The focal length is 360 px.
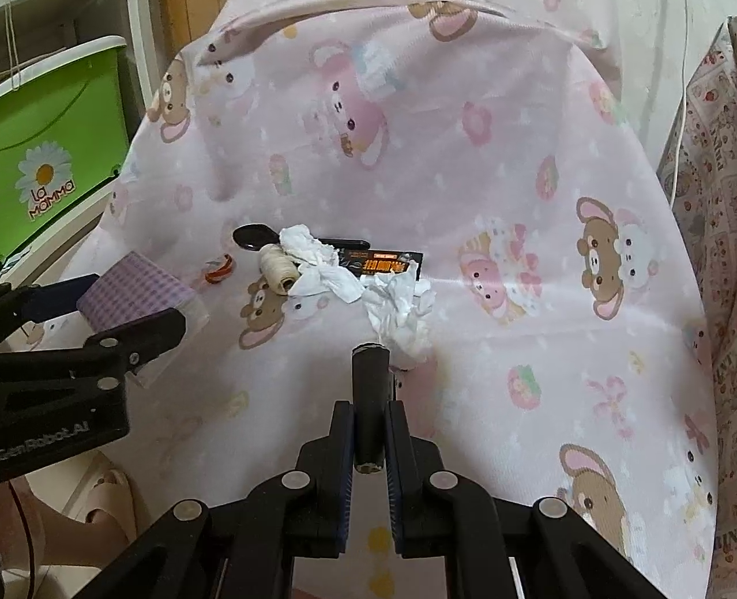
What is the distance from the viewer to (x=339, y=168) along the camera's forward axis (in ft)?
0.753

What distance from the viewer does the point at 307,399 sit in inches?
7.65

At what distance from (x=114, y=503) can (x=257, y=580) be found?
0.159 m

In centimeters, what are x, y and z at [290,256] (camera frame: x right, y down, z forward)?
(-6.0, -3.4, 26.8)

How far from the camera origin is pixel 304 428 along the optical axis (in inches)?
7.09

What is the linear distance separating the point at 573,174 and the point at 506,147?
0.062 m

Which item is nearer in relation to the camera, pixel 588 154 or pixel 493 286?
pixel 588 154

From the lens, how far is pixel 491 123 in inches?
7.41

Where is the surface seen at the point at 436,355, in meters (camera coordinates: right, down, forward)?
(0.042, 0.035, 0.214)

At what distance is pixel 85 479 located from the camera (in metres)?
0.154

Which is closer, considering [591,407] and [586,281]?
[591,407]

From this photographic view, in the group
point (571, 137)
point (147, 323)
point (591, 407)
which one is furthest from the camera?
point (571, 137)

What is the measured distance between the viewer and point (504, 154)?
0.653 ft

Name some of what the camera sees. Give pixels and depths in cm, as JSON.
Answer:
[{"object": "big crumpled white tissue", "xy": [398, 306], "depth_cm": 19.1}, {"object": "black cylinder", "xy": [369, 387], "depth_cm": 12.9}, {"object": "box", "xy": [138, 286], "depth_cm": 15.9}]

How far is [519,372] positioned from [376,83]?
195mm

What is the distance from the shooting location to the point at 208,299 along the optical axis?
0.266 m

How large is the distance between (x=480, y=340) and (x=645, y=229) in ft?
0.517

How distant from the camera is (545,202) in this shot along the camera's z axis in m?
0.216
